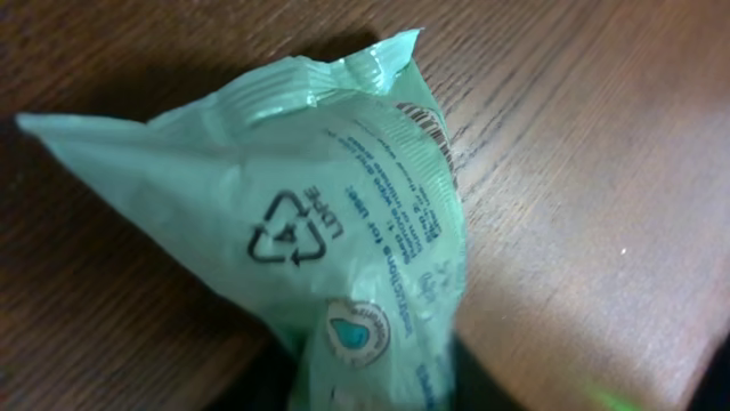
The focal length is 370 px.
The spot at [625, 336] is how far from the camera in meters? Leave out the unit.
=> 0.207
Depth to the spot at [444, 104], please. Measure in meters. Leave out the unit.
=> 0.113
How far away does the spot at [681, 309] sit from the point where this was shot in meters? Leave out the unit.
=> 0.245
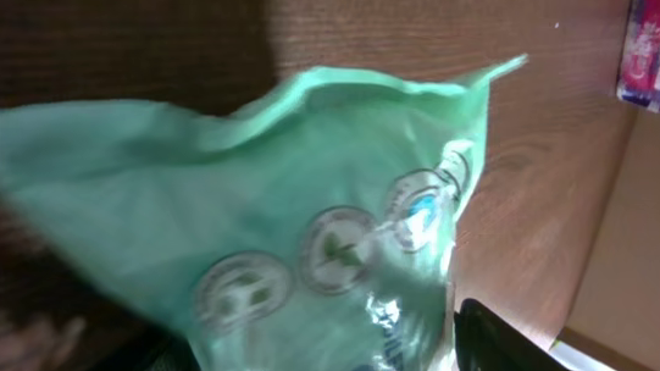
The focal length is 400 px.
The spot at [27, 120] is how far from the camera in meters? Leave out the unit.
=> 0.060
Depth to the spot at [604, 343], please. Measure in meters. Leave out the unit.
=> 0.629
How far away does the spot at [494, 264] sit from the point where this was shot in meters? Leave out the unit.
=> 0.263
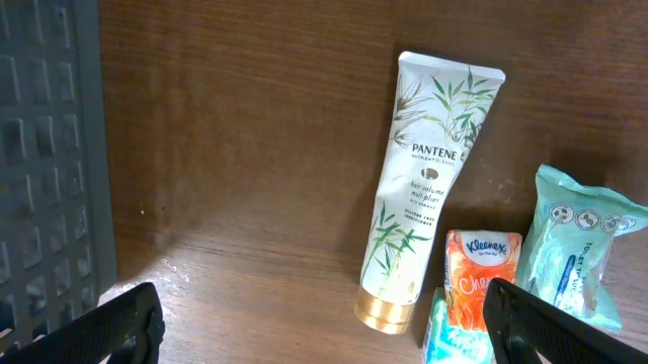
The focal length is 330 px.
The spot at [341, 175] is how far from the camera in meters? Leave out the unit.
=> 0.281
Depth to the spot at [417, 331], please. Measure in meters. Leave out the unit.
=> 0.309
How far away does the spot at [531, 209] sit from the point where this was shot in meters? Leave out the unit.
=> 0.268
